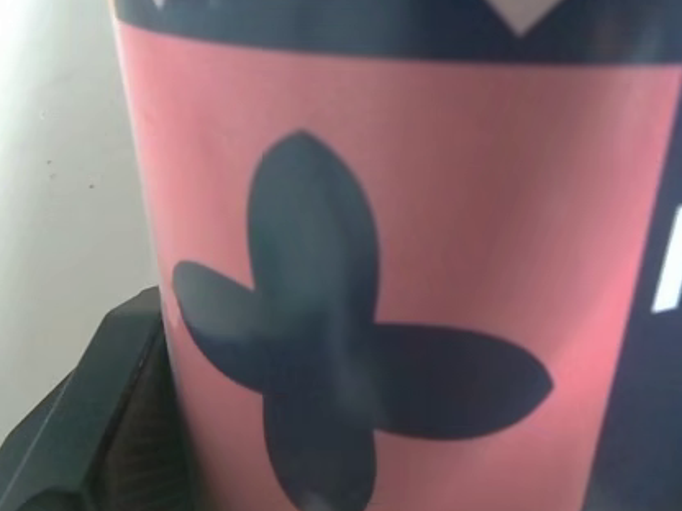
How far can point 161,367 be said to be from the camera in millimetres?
69

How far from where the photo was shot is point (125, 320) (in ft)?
0.24

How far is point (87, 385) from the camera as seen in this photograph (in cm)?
6.5

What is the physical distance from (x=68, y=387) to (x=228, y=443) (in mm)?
18

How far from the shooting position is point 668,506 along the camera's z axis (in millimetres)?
61

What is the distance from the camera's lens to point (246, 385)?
0.187ft

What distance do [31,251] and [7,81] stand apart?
0.06 metres

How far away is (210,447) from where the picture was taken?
63mm

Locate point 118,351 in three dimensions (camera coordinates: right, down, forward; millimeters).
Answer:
(-23, 10, 68)

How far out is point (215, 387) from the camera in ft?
0.19

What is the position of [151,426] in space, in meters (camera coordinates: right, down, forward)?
(-0.019, 0.018, 0.067)

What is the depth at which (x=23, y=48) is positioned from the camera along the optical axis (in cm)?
20.2

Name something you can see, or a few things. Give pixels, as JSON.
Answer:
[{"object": "tube", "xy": [431, 284]}]

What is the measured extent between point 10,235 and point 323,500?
0.14 meters
